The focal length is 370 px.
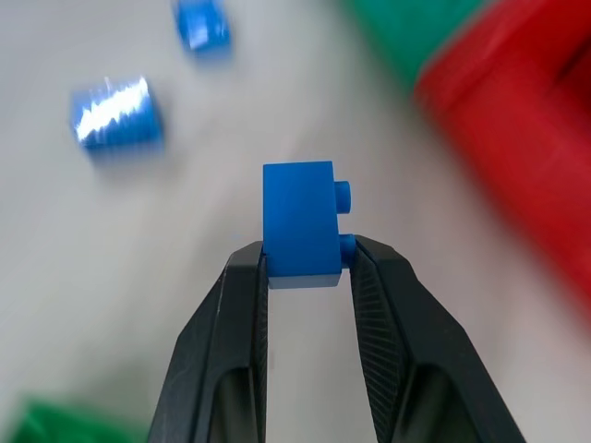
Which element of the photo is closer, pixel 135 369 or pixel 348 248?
pixel 348 248

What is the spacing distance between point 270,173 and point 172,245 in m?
0.071

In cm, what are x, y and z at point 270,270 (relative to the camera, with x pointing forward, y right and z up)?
(8.9, -0.5, -1.2)

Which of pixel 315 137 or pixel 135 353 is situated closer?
pixel 135 353

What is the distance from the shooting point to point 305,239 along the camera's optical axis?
0.091 meters

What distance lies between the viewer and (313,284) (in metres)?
0.094

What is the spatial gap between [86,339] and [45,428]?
0.105 ft

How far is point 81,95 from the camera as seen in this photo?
0.608 ft

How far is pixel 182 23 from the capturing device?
18.7 centimetres

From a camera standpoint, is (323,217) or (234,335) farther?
(323,217)

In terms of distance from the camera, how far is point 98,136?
0.154 m

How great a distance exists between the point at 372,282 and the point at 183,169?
11.7 centimetres

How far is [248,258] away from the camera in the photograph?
0.082 m

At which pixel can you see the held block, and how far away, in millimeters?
[300,220], 93 millimeters

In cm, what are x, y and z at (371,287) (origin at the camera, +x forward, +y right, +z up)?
(7.6, 1.7, -1.4)

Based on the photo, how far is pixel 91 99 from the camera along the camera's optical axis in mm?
162

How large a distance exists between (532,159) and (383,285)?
0.078m

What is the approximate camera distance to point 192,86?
0.187 metres
